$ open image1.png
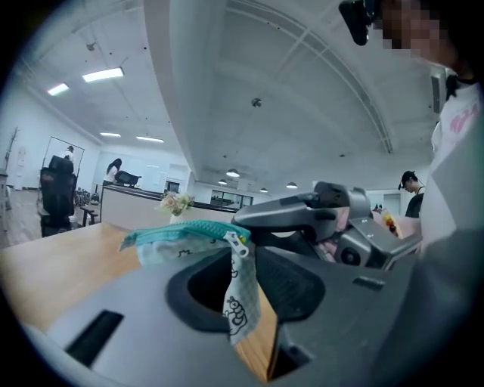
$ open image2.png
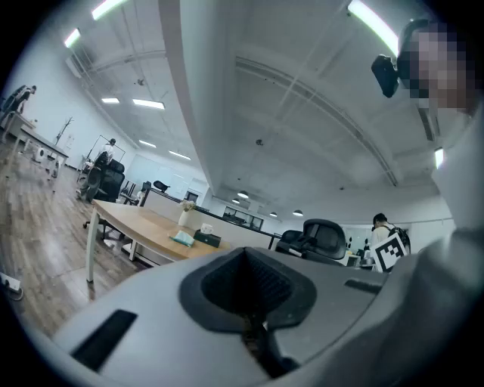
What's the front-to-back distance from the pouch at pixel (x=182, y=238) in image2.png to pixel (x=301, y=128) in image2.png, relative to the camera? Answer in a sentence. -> It's 1.67 m farther away.
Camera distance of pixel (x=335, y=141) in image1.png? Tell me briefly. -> Somewhere near 2.92 m.
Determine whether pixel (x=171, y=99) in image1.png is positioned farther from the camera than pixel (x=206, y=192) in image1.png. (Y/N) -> N
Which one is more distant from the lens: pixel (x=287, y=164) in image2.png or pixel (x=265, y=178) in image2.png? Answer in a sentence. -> Pixel (x=265, y=178) in image2.png sits farther back.
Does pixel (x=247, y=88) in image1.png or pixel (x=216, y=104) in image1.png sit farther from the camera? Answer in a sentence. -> The more distant is pixel (x=216, y=104) in image1.png.
